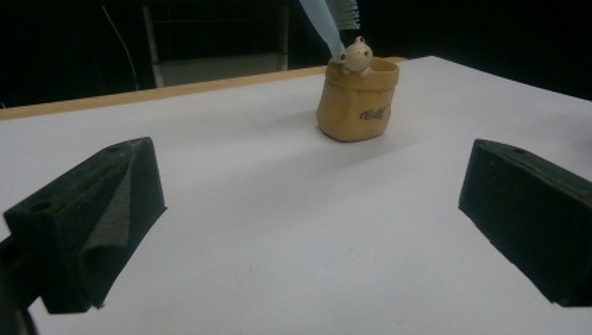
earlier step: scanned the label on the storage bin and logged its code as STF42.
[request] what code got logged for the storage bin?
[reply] the storage bin's code was logged as STF42.
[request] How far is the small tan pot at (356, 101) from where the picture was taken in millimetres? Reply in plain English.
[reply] Its depth is about 463 millimeters.
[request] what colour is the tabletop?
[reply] the tabletop is white.
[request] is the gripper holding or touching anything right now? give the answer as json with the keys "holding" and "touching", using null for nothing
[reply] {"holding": null, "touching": null}
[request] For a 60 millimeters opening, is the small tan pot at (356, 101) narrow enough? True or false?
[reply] false
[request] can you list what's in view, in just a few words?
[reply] tan pot with a little figure, light blue strip, comb-like item, table, two gripper fingers
